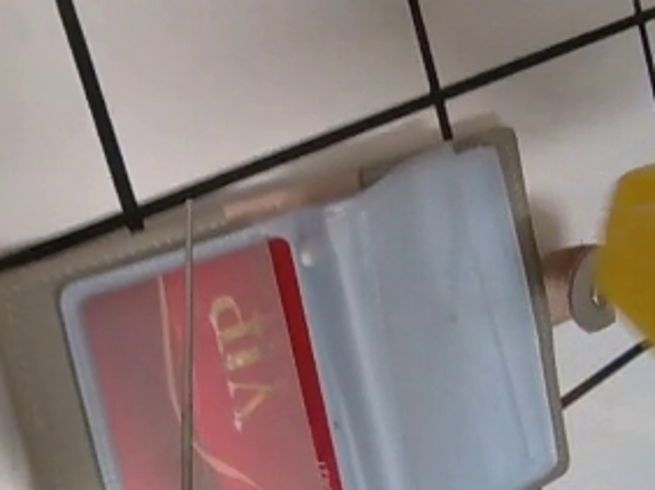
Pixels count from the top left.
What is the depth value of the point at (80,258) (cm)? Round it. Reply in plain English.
The point at (80,258) lies at roughly 18 cm from the camera.
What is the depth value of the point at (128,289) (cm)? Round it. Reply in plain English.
The point at (128,289) lies at roughly 18 cm from the camera.
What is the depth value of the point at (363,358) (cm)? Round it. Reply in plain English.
The point at (363,358) lies at roughly 23 cm from the camera.
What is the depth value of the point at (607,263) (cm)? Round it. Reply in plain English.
The point at (607,263) lies at roughly 17 cm from the camera.
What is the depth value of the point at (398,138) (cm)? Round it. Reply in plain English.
The point at (398,138) lies at roughly 25 cm from the camera.
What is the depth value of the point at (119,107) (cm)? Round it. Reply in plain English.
The point at (119,107) lies at roughly 19 cm from the camera.
